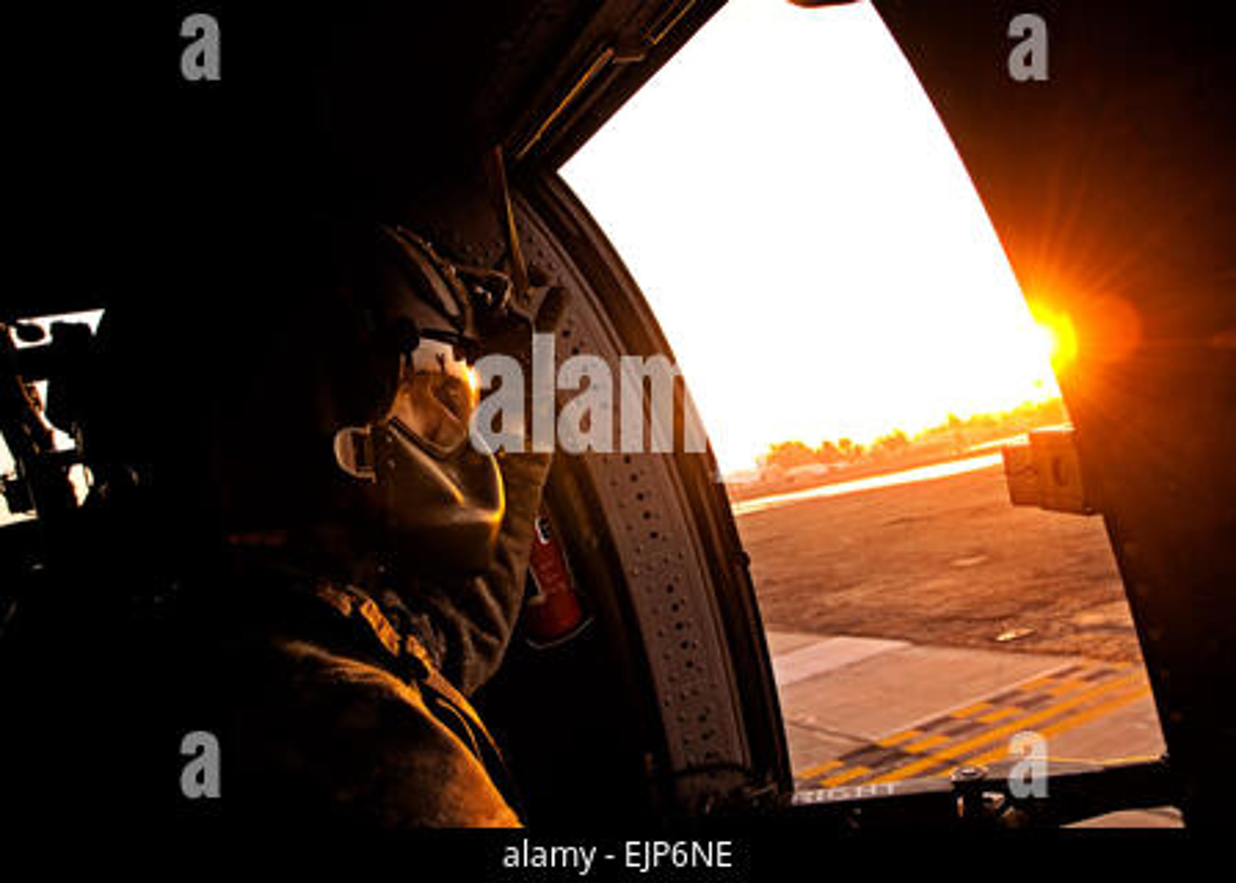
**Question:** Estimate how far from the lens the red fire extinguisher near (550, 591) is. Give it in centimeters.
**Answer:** 123.6 cm.

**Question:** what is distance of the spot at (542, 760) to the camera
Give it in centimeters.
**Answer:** 123.0 cm.

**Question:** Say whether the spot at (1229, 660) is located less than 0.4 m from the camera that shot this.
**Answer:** No.

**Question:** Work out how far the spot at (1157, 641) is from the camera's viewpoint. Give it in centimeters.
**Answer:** 55.2 cm.

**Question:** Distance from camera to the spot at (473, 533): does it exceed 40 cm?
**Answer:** Yes.

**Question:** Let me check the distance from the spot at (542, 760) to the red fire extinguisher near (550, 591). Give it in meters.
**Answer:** 0.241 m.

